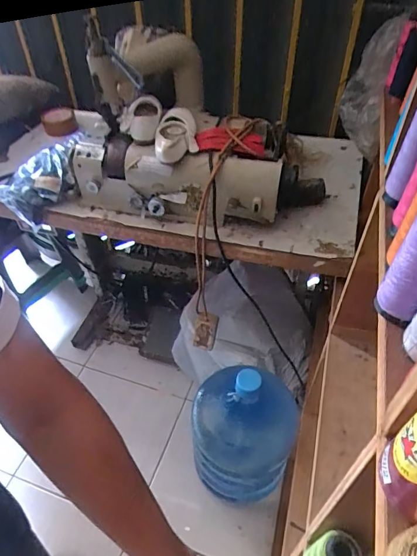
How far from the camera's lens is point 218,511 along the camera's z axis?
114.1 centimetres

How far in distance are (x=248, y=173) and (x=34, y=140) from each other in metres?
0.69

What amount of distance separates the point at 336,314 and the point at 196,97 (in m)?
0.56

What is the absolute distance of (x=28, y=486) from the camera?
1147 millimetres

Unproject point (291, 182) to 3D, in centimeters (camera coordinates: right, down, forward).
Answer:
(17.8, -20.4, 84.6)

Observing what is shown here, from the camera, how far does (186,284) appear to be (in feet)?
4.93

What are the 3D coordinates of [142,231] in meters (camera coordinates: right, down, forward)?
(-0.145, -0.102, 0.865)

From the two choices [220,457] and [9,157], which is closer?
[220,457]

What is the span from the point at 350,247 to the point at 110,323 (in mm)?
1010

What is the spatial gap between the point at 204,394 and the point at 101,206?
53.1 cm

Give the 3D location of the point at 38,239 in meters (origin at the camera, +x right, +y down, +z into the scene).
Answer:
(-0.656, -0.150, 1.522)

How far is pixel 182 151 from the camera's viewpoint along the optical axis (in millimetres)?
778

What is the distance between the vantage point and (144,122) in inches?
31.34

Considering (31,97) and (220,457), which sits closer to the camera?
(220,457)

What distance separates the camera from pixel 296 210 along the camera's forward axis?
2.841ft

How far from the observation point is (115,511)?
38.3 centimetres

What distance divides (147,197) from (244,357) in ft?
1.80

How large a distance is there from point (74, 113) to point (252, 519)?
1.24m

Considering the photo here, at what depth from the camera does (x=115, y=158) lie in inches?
33.06

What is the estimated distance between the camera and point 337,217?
0.86 metres

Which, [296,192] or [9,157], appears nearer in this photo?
[296,192]

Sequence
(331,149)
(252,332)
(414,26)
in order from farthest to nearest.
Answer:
(252,332) → (331,149) → (414,26)

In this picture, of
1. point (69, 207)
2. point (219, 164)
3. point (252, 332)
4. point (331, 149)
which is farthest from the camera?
point (252, 332)
